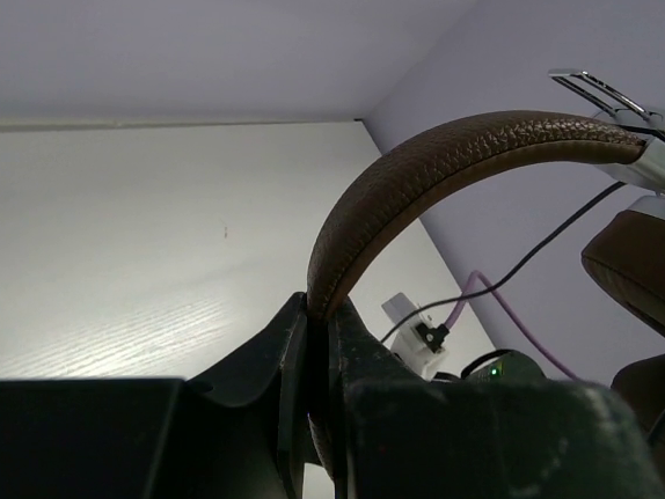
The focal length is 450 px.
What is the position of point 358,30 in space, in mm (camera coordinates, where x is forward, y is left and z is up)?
(725, -42, 351)

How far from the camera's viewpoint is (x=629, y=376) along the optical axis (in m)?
0.17

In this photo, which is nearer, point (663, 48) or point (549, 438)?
point (549, 438)

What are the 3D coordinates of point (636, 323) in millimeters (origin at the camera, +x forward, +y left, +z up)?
(733, -501, -122)

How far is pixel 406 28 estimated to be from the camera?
780 millimetres

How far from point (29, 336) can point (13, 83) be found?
28.7 cm

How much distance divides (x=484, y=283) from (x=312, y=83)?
1.635 feet

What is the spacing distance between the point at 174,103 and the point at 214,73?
0.08m

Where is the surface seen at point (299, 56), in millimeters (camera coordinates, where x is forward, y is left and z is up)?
(715, 52, 305)

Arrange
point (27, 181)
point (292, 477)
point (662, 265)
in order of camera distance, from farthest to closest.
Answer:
point (27, 181), point (662, 265), point (292, 477)

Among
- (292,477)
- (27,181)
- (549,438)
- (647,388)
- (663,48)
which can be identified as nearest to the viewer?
(549,438)

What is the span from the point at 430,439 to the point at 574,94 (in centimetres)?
83.5

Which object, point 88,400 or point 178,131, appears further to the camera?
point 178,131

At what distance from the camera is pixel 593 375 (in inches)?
31.34

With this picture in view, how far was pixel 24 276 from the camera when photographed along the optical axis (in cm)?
48.1

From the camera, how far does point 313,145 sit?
867 mm

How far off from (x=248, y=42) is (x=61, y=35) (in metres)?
0.23

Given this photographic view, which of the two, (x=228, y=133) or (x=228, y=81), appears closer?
(x=228, y=81)

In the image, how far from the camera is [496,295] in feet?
2.89

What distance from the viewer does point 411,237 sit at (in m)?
0.91

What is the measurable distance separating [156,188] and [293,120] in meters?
0.34

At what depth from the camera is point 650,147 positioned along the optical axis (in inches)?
4.65

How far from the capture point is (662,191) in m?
0.14
